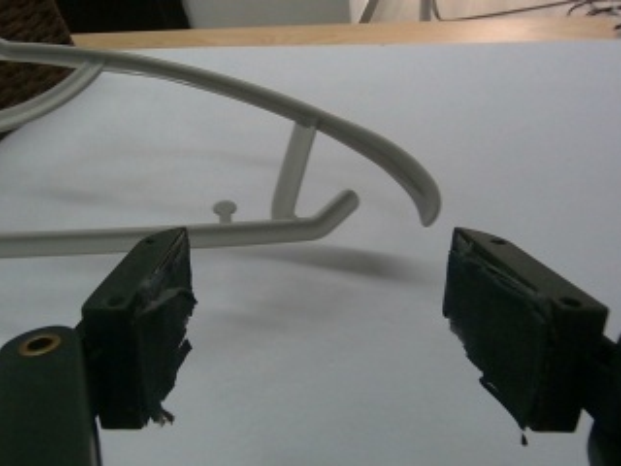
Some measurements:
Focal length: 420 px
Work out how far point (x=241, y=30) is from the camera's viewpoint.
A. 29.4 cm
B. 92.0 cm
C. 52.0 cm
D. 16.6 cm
C. 52.0 cm
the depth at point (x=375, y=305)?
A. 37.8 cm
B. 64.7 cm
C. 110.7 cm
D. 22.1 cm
D. 22.1 cm
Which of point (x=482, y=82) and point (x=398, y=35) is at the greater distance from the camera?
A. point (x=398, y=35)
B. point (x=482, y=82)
A. point (x=398, y=35)
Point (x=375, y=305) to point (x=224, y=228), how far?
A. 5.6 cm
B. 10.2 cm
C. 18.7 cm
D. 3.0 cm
B. 10.2 cm
